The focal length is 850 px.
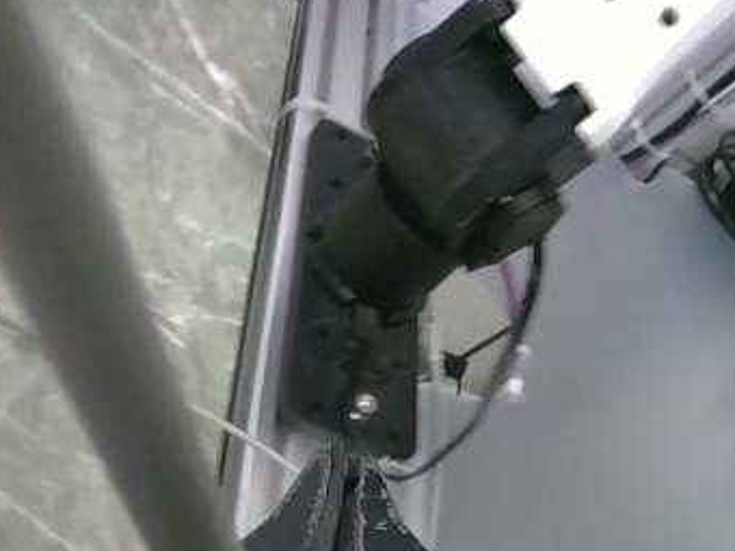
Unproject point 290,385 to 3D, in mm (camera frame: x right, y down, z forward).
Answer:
(-33, 48, 363)

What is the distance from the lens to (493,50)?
332 mm

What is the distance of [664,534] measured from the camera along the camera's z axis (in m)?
0.459

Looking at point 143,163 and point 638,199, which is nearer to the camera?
point 143,163

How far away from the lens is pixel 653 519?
1.509ft

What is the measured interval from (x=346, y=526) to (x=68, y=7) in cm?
40.0

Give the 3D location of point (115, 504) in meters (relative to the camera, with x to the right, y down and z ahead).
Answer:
(-0.091, 0.083, 0.300)

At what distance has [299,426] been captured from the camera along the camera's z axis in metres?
0.360

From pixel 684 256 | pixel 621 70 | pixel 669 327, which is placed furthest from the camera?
pixel 684 256

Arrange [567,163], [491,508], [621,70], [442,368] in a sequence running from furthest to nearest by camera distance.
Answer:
1. [442,368]
2. [491,508]
3. [567,163]
4. [621,70]

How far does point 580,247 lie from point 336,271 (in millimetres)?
237

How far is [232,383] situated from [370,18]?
0.326m

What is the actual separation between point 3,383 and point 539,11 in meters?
0.238

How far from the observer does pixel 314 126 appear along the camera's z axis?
483 millimetres

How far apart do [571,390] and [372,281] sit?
0.157 meters

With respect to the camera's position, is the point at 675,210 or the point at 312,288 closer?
the point at 312,288

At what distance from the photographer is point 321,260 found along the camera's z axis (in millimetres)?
410

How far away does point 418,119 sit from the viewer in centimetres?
33.6

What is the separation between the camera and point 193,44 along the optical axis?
18.75 inches

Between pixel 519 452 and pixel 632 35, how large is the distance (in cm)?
21.3

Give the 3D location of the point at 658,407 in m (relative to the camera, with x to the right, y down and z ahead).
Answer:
(0.184, 0.083, 0.525)

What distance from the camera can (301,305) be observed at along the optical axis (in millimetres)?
393

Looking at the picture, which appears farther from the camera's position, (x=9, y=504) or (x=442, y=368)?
(x=442, y=368)
